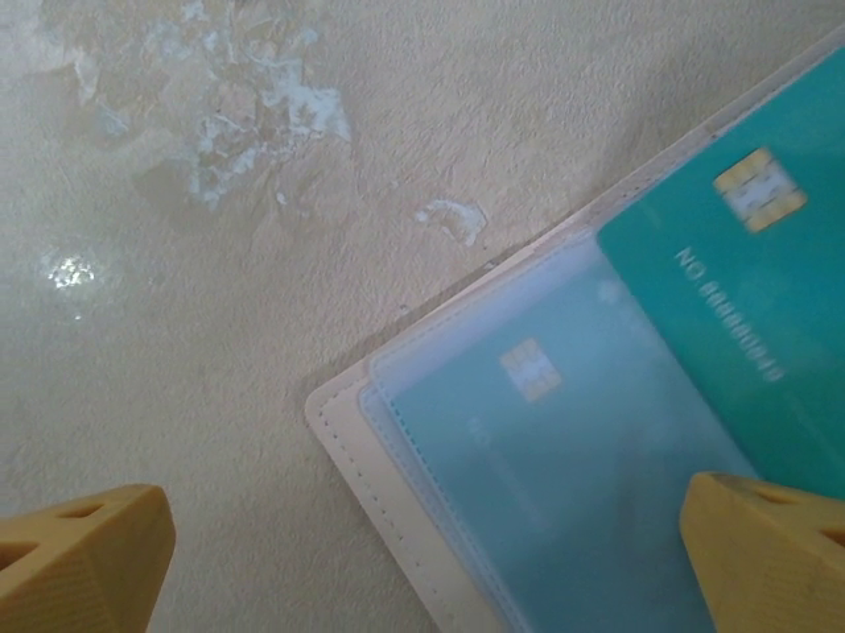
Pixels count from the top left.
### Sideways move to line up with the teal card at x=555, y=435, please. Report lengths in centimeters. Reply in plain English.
The arm's lateral step to align the jaws with the teal card at x=555, y=435 is 2.6 centimeters right.

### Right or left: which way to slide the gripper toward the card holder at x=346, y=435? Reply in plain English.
From the hand's current position, the card holder at x=346, y=435 is to the left.

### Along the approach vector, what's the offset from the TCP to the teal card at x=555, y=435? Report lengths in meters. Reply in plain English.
The axial distance from the jaws to the teal card at x=555, y=435 is 0.012 meters.

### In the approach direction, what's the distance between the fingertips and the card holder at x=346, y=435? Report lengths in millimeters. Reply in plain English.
The card holder at x=346, y=435 lies ahead of the gripper tips, along the gripper axis, by 17 millimeters.

